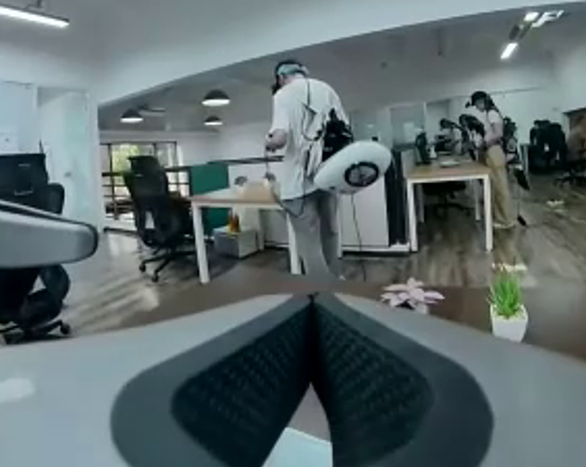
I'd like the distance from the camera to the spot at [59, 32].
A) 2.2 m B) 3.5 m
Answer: B
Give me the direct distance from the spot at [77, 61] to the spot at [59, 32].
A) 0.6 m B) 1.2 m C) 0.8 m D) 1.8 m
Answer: A
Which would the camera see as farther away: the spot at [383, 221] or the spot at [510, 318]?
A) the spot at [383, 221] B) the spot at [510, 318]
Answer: A
